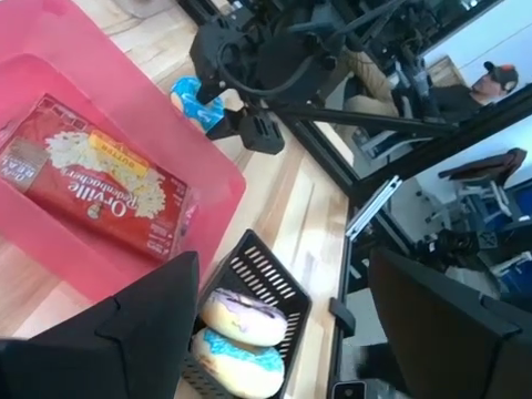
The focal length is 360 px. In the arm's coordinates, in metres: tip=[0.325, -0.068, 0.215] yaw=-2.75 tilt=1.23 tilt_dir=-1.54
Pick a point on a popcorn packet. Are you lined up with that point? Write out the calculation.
Popcorn packet: pixel (93, 183)
Where the gripper would land, going straight down: (27, 398)
Error right in the image ≈ -0.019 m, after correcting for the viewing angle (in raw pixels, the point is right of the landing spot)
Error up in the image ≈ 0.164 m
Image right, in the arm's axes = (cos(yaw), sin(yaw)) = (cos(-2.75), sin(-2.75)) = (-0.924, -0.382)
Image up, in the arm's axes = (-sin(yaw), cos(yaw)) = (0.382, -0.924)
Move = error right × image right + error up × image up = -0.019 × (-0.924, -0.382) + 0.164 × (0.382, -0.924) = (0.080, -0.144) m
Target = tip + move = (0.325, -0.068) + (0.080, -0.144) = (0.405, -0.212) m
Distance to move = √(0.080² + (-0.144)²) = 0.165 m
Lined up (within 0.02 m)? 0.165 ≥ 0.02, so no
